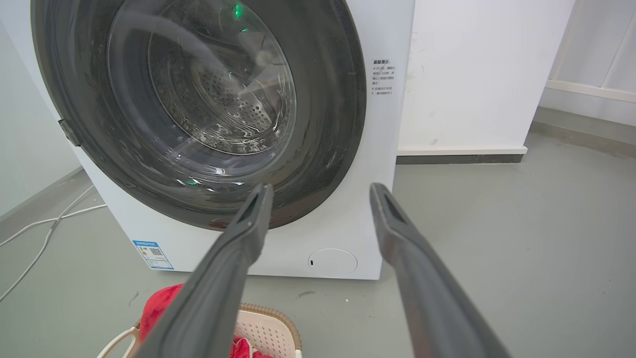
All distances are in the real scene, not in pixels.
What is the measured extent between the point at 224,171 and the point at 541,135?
1.478m

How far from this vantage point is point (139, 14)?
34.4 centimetres

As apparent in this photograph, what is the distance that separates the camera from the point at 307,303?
1.915 feet

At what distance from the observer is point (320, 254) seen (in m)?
0.567

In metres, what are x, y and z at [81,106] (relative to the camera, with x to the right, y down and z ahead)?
(-0.384, -0.113, 0.392)

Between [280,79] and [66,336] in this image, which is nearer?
[280,79]

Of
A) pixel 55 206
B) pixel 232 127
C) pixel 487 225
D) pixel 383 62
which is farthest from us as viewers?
pixel 55 206

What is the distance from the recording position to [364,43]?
322 mm

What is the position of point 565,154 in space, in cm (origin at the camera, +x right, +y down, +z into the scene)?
(107.8, -9.1, 101.4)

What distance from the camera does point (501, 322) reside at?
1.638 ft

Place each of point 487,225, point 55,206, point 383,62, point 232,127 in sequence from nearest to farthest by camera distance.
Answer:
1. point 383,62
2. point 232,127
3. point 487,225
4. point 55,206

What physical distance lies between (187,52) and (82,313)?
70.9 cm

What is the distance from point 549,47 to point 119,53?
1196mm

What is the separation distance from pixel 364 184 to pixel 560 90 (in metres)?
1.433

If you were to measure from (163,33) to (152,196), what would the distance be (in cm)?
29.5

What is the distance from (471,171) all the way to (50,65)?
123.1 centimetres

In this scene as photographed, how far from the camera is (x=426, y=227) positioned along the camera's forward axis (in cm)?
75.0

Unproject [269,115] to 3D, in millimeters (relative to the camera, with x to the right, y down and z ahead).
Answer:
(-82, -108, 439)

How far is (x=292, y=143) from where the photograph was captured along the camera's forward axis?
40.0 centimetres

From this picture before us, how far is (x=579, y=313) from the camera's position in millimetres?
491

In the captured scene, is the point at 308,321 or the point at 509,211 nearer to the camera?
the point at 308,321

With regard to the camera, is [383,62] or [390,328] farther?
[390,328]

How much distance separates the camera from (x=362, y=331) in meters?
0.516
